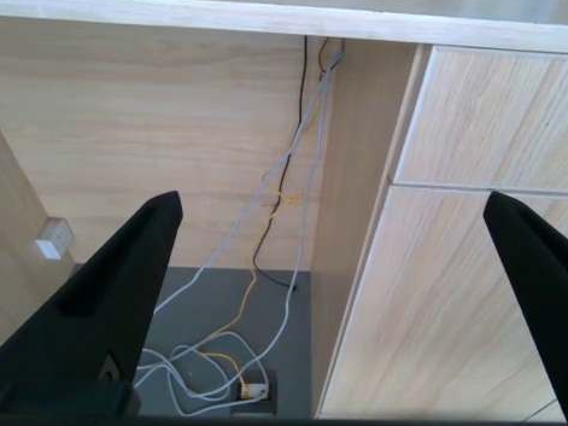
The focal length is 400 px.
From where the picture was taken, the point at (x=515, y=23) is about 0.246 metres away.
The range from the camera to the point at (x=160, y=377) is 1.056 metres.
The picture puts the floor at (x=211, y=356) at a depth of 1.084 metres.
The real-world distance between the point at (x=515, y=23) and the floor at (x=211, y=356) is approximately 1.043 metres.
The point at (x=264, y=237) lies at roughly 1.157 metres from the camera.
Judging by eye, the point at (x=426, y=269) is 0.465 metres from the camera.
In camera coordinates, the point at (x=306, y=403) has a depth of 1.009 metres.
The range from the camera to the point at (x=288, y=287) is 1.206 metres.
